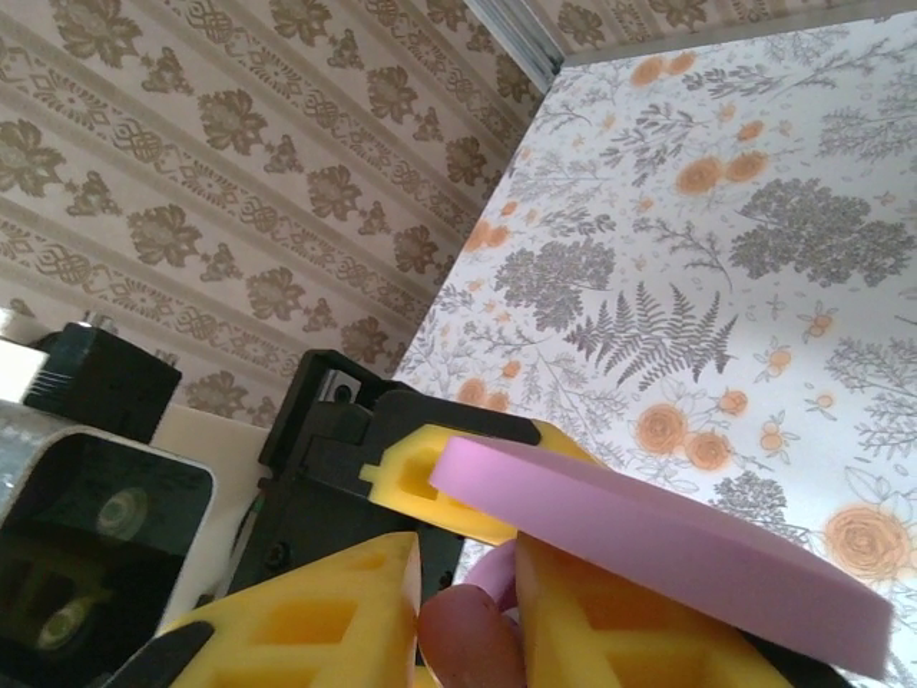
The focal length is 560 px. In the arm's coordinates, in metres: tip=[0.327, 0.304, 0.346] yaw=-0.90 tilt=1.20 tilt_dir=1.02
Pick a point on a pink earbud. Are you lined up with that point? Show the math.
Pink earbud: at (462, 639)
Going straight down, the gripper lands at: (475, 558)
Offset right in the picture ≈ 0.000 m
Offset up in the picture ≈ -0.013 m
Picture right, in the arm's axes = (cos(yaw), sin(yaw)) = (cos(-0.90), sin(-0.90)) = (0.622, -0.783)
Picture up, in the arm's axes = (-sin(yaw), cos(yaw)) = (0.783, 0.622)
Move = offset right × picture right + offset up × picture up = 0.000 × (0.622, -0.783) + (-0.013) × (0.783, 0.622) = (-0.010, -0.008) m
New position = tip + move = (0.327, 0.304) + (-0.010, -0.008) = (0.317, 0.296) m
Length of the move = √((-0.010)² + (-0.008)²) = 0.013 m
Lined up (within 0.02 m)? 0.013 < 0.02, so yes
